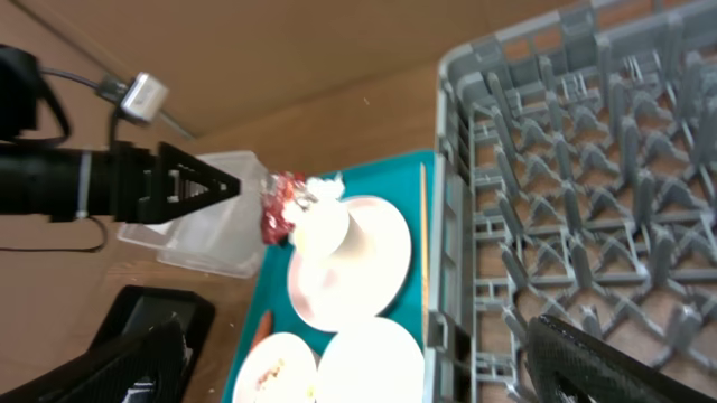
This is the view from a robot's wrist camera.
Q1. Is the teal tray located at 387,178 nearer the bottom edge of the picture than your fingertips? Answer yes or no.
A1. no

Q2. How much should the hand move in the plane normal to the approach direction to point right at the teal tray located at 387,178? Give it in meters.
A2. right 0.044 m, down 0.123 m

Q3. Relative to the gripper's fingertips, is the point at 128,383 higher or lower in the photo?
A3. lower

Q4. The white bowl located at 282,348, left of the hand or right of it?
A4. left

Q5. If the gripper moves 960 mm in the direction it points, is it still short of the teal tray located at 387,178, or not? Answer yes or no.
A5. no

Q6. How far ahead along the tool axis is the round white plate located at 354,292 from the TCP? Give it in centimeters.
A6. about 29.6 cm

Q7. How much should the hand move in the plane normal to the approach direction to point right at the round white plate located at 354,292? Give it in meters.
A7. left 0.003 m, down 0.225 m

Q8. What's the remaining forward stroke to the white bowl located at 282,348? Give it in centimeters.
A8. about 25.4 cm

